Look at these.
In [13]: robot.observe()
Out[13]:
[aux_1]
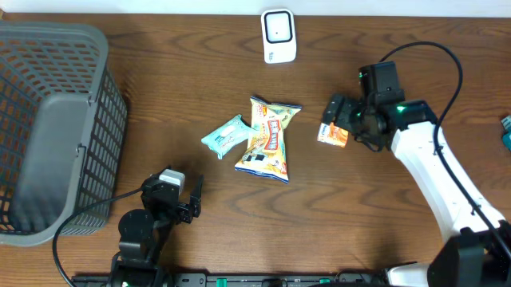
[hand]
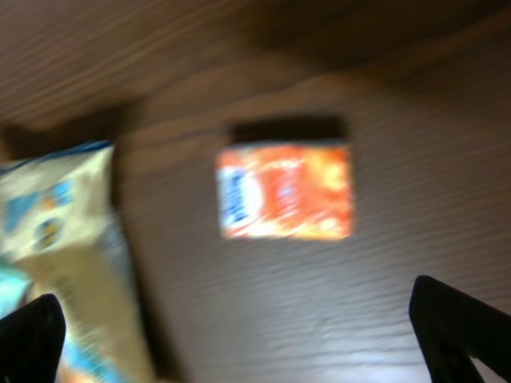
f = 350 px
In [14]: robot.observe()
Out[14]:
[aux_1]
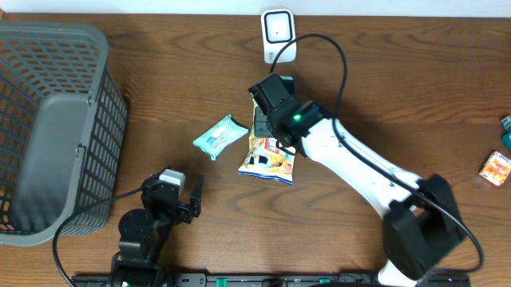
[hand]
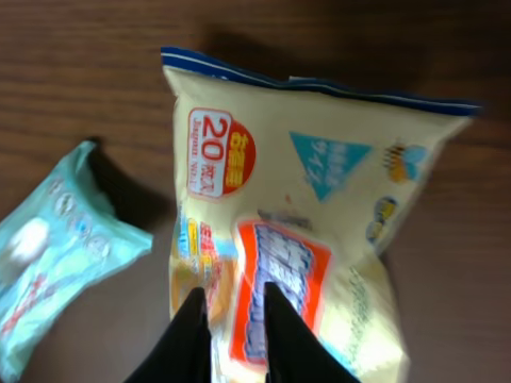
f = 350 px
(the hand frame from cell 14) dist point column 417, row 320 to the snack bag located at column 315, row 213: 4.0 in
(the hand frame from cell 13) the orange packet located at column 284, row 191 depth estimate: 7.6 in
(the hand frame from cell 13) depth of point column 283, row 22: 8.1 in
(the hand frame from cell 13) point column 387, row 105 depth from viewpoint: 8.0 in
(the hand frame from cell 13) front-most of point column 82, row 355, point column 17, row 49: point column 82, row 355
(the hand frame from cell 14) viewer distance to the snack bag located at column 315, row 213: 5.6 in
